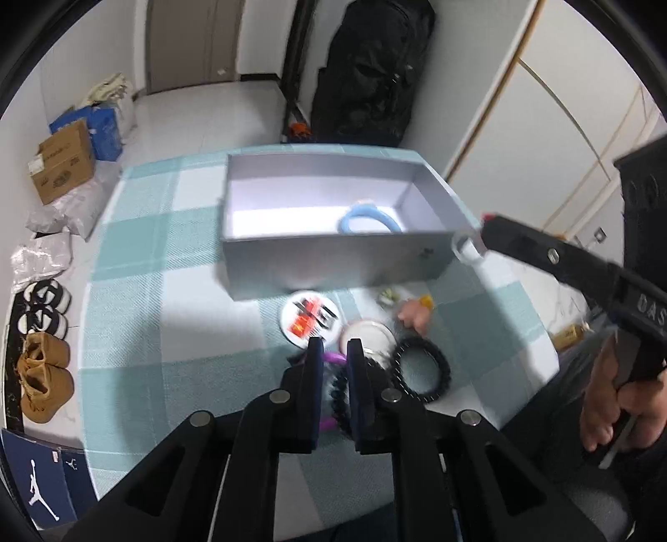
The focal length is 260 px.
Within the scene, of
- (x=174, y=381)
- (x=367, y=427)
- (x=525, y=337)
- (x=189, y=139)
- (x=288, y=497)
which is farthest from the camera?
(x=189, y=139)

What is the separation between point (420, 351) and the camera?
18.1cm

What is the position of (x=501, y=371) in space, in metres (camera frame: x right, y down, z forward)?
(0.150, 0.078, 0.184)

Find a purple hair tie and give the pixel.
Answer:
(334,357)

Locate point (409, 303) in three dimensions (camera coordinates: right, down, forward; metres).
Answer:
(0.057, 0.014, 0.187)

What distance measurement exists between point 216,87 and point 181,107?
0.54 m

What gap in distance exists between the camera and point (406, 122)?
45.3 cm

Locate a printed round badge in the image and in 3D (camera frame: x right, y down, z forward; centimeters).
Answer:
(311, 319), at (-1.5, 2.3, 17.3)

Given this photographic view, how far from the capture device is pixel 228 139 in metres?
1.04

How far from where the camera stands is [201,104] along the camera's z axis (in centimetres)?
127.8

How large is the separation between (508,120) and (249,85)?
214.0 cm

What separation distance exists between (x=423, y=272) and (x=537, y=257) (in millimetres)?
118

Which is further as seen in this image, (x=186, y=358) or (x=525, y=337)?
(x=525, y=337)

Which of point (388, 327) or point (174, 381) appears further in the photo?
point (388, 327)

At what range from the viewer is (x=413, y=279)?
213 mm

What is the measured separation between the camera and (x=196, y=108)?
4.023 ft

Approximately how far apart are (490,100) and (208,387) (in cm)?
53.4

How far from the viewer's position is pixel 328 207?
0.24 m

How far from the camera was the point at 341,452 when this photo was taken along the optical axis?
0.13m

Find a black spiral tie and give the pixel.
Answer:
[340, 392]

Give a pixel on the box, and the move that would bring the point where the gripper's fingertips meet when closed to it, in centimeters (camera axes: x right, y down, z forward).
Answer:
(334, 258), offset (0.1, -5.1, 3.0)

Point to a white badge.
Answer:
[367,335]
